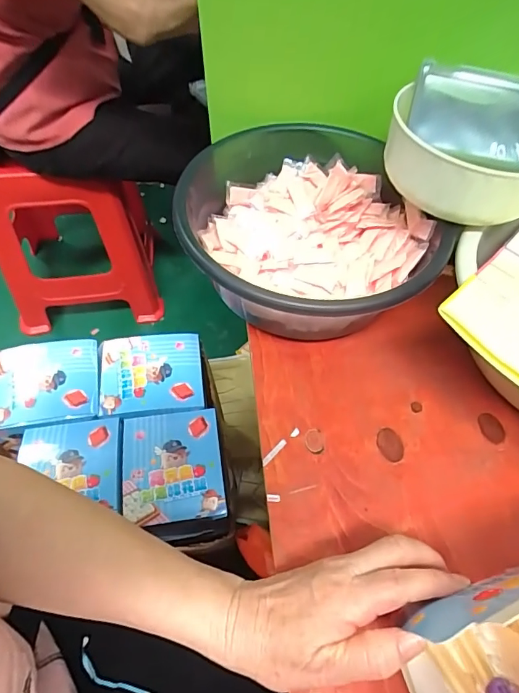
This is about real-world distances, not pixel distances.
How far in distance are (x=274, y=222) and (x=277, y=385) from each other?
0.191m

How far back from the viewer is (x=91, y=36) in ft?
2.528

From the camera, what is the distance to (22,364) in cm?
72.2

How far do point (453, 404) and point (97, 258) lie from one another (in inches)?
49.03

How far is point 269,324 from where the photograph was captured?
433 mm

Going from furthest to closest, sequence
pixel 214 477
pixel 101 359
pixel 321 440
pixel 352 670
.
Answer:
pixel 101 359
pixel 214 477
pixel 321 440
pixel 352 670

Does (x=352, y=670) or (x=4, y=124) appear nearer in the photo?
(x=352, y=670)

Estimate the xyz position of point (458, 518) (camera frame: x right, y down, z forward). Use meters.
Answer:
(0.165, 0.142, 0.367)

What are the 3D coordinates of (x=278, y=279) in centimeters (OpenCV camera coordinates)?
(2.0, -7.0, 46.3)

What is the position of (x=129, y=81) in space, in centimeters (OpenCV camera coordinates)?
(-28.7, -58.4, 97.7)

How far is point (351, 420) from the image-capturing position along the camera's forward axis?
1.358ft

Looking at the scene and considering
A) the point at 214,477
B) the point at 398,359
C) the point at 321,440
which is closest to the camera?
the point at 321,440

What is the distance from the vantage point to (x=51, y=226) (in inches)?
55.11

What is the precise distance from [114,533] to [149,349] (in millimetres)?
478

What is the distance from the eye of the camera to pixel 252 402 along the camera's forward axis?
1.094m

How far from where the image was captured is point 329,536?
35.6 cm

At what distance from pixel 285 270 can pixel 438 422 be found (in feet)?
0.699

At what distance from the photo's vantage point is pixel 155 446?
0.662 meters

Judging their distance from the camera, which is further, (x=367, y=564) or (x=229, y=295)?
(x=229, y=295)

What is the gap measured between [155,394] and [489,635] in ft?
1.817

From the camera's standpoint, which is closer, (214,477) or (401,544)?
(401,544)

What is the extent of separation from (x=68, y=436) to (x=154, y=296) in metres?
0.611

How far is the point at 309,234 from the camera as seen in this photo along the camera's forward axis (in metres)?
0.498
